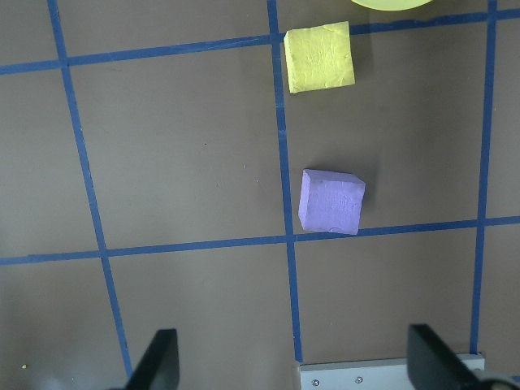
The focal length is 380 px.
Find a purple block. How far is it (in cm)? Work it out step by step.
Location: (331, 198)
Endpoints: (300, 199), (361, 206)
Size in pixels = √((361 - 300)² + (206 - 199)²) = 61 px
True size ≈ 6.9 cm
Distance = focal length · true size / size in pixels = 380 · 6.9 / 61 = 43.0 cm
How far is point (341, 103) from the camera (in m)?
0.436
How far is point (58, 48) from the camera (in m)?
0.428
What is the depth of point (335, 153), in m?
0.451
